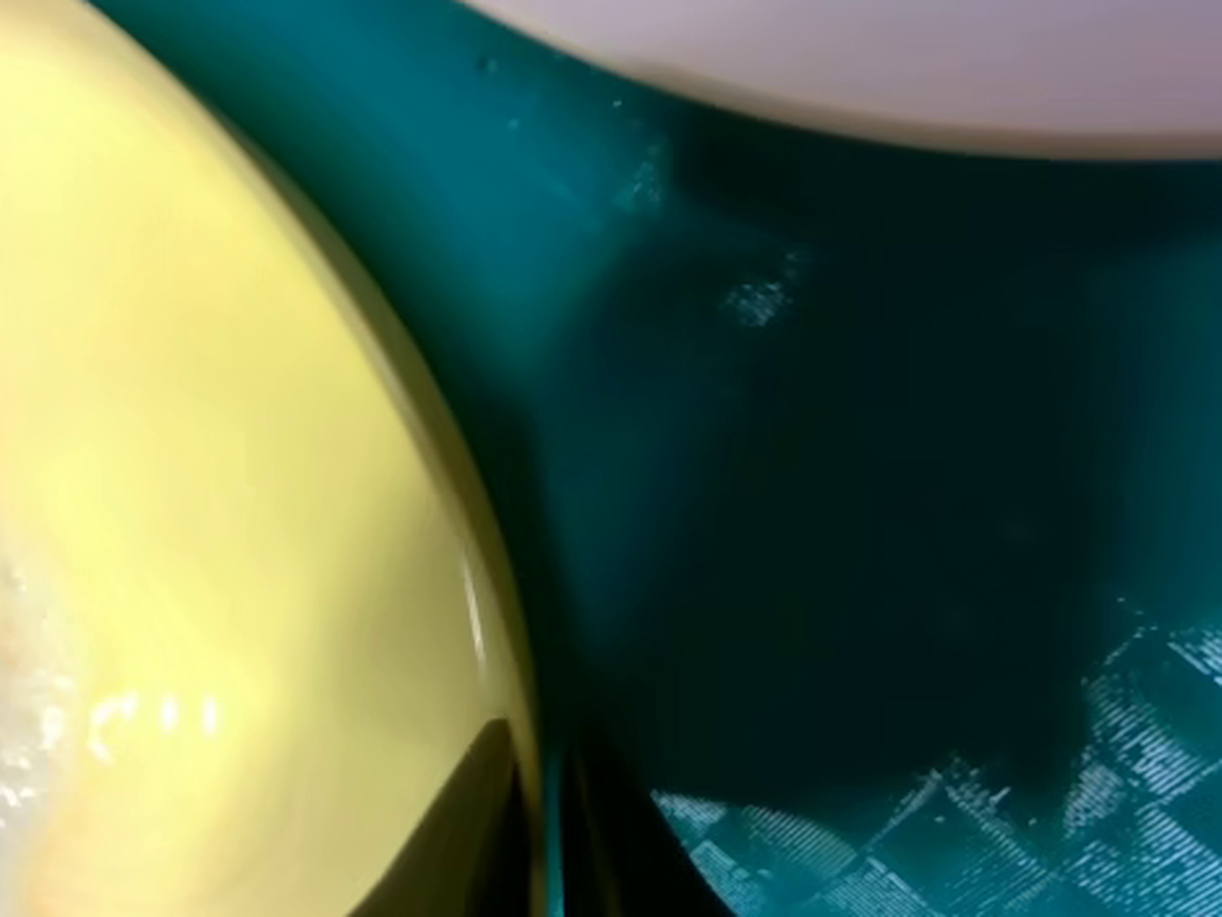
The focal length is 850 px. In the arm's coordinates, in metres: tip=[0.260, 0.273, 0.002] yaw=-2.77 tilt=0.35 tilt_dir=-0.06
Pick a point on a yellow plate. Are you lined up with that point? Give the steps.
Yellow plate: pixel (116, 662)
Where the gripper would land: (549, 750)
Error right in the picture ≈ -0.062 m
Error up in the picture ≈ 0.001 m
Picture right, in the arm's axes = (cos(yaw), sin(yaw)) = (cos(-2.77), sin(-2.77)) = (-0.932, -0.363)
Picture up, in the arm's axes = (-sin(yaw), cos(yaw)) = (0.363, -0.932)
Move = error right × picture right + error up × picture up = -0.062 × (-0.932, -0.363) + 0.001 × (0.363, -0.932) = (0.058, 0.022) m
Target = tip + move = (0.260, 0.273) + (0.058, 0.022) = (0.318, 0.295) m
Length of the move = √(0.058² + 0.022²) = 0.062 m
Lined up (within 0.02 m)? 0.062 ≥ 0.02, so no
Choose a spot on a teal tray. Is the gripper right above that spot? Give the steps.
Teal tray: pixel (923, 414)
Where the gripper would land: (549, 750)
Error right in the picture ≈ 0.036 m
Error up in the picture ≈ 0.042 m
Picture right, in the arm's axes = (cos(yaw), sin(yaw)) = (cos(-2.77), sin(-2.77)) = (-0.932, -0.363)
Picture up, in the arm's axes = (-sin(yaw), cos(yaw)) = (0.363, -0.932)
Move = error right × picture right + error up × picture up = 0.036 × (-0.932, -0.363) + 0.042 × (0.363, -0.932) = (-0.018, -0.052) m
Target = tip + move = (0.260, 0.273) + (-0.018, -0.052) = (0.242, 0.221) m
Length of the move = √((-0.018)² + (-0.052)²) = 0.055 m
Lined up (within 0.02 m)? 0.055 ≥ 0.02, so no
